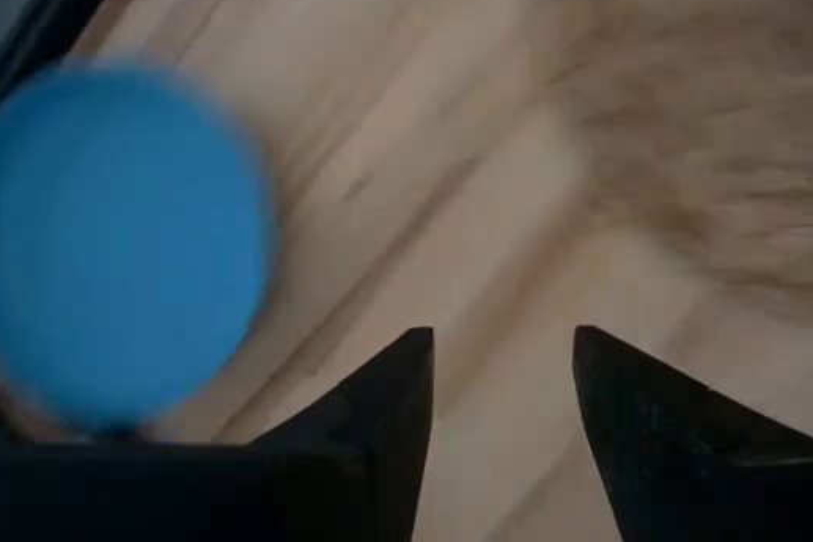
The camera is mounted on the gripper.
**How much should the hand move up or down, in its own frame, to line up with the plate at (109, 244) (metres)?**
down 0.038 metres

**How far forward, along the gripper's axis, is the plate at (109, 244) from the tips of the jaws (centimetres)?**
19.4 centimetres

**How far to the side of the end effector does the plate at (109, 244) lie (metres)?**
left 0.227 metres

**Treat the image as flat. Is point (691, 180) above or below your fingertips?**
above

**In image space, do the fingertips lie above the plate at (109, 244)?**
no

